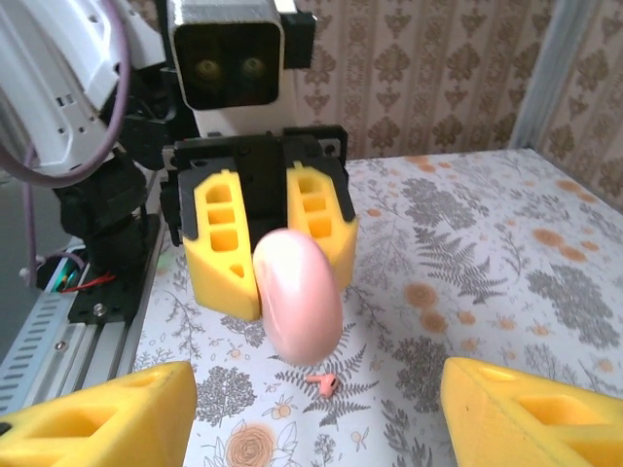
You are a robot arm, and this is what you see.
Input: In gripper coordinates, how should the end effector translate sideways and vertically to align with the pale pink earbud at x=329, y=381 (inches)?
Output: 0.6 in right; 8.0 in down
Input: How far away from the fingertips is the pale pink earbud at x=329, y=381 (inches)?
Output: Approximately 11.0 in
